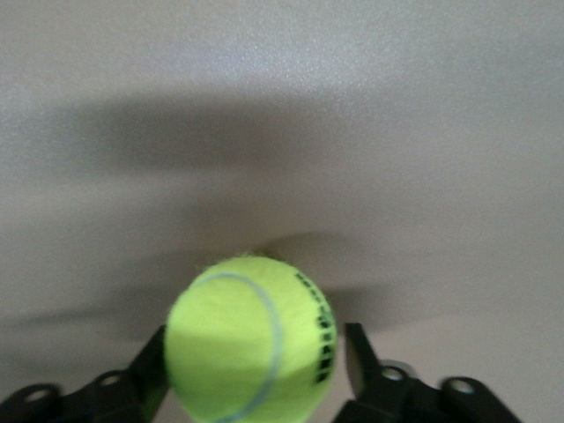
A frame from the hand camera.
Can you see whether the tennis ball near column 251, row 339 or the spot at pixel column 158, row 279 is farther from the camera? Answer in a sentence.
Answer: Given the tennis ball near column 251, row 339 and the spot at pixel column 158, row 279, the farther one from the lens is the spot at pixel column 158, row 279.
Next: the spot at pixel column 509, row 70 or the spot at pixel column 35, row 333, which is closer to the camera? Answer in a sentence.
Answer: In this photo, of the spot at pixel column 509, row 70 and the spot at pixel column 35, row 333, the one closer to the camera is the spot at pixel column 509, row 70.
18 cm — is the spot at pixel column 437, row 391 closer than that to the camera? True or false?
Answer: true
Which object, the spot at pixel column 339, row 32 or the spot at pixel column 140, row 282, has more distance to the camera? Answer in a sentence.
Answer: Looking at the spot at pixel column 339, row 32 and the spot at pixel column 140, row 282, the one further back is the spot at pixel column 140, row 282.
